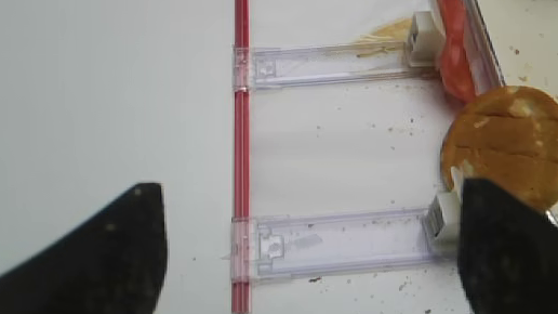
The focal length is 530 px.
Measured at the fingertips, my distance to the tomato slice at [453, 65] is twenty-six centimetres.
